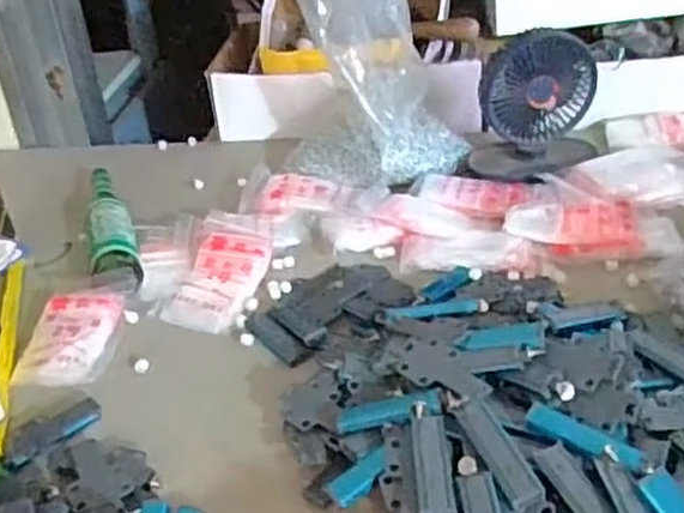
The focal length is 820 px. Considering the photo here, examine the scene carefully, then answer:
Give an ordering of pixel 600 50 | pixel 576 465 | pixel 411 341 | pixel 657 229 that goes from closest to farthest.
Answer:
pixel 576 465
pixel 411 341
pixel 657 229
pixel 600 50

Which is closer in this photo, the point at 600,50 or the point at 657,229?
the point at 657,229

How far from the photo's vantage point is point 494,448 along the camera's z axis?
0.522m

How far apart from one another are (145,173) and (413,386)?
539 millimetres

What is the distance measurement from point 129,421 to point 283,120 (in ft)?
1.730

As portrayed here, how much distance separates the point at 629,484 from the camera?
1.638 ft

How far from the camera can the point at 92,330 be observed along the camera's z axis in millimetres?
730

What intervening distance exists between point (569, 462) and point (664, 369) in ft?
0.486

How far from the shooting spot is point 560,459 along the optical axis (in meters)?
0.518

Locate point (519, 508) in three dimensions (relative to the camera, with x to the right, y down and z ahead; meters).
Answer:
(0.107, 0.152, 0.497)

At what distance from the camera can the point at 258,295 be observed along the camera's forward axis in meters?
0.772

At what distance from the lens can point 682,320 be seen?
2.251 feet

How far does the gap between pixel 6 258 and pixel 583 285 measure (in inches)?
19.79

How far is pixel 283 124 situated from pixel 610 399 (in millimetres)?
628

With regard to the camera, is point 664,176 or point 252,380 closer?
point 252,380

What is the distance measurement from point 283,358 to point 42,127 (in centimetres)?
57.5

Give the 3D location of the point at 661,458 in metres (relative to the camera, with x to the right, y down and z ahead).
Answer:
(0.211, 0.133, 0.548)

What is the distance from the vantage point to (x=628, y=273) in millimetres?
750

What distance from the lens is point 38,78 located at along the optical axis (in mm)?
1042

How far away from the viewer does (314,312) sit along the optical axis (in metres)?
0.728

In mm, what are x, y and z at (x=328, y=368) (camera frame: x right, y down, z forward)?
(-10, 87, 635)

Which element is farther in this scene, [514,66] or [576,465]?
[514,66]

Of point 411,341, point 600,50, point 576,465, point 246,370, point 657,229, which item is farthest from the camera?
point 600,50
